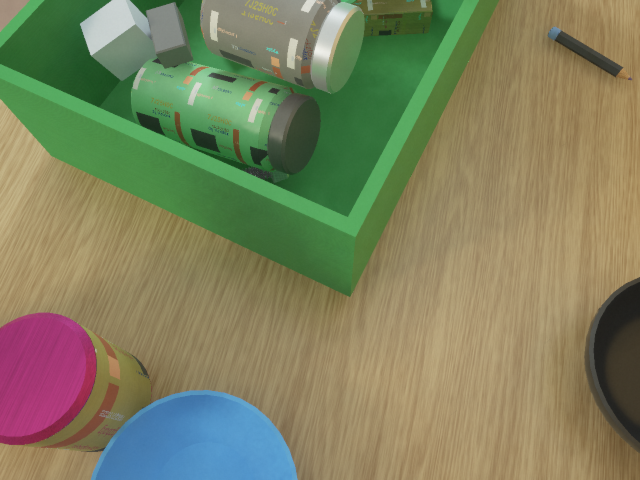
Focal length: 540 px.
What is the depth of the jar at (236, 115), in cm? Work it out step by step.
Real span ≈ 15.2 cm
Opposite edges: (133, 83), (317, 141)
Span in pixels = √((317 - 133)² + (141 - 83)²) = 193 px
Distance = focal length · real span / span in pixels = 540 · 15.2 / 193 = 42.5 cm
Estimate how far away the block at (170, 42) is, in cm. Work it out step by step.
Real span ≈ 4.5 cm
Opposite edges: (161, 6), (176, 64)
Span in pixels = √((176 - 161)² + (64 - 6)²) = 60 px
Distance = focal length · real span / span in pixels = 540 · 4.5 / 60 = 40.5 cm
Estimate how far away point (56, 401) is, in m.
0.298
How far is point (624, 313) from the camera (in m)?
0.404
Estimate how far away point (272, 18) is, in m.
0.361
